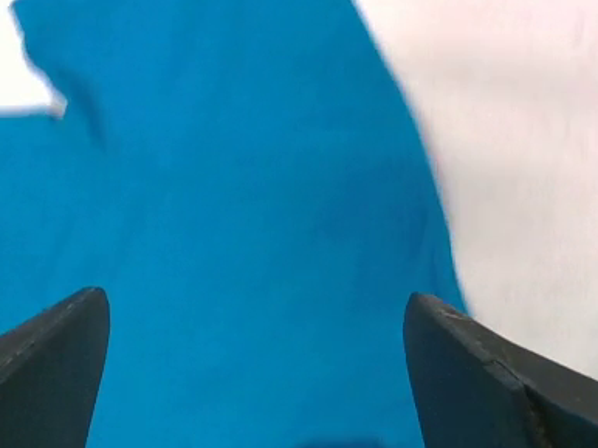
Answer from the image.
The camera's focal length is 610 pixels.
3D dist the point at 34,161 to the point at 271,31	15 centimeters.
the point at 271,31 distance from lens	32 centimeters.
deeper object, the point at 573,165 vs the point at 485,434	The point at 573,165.
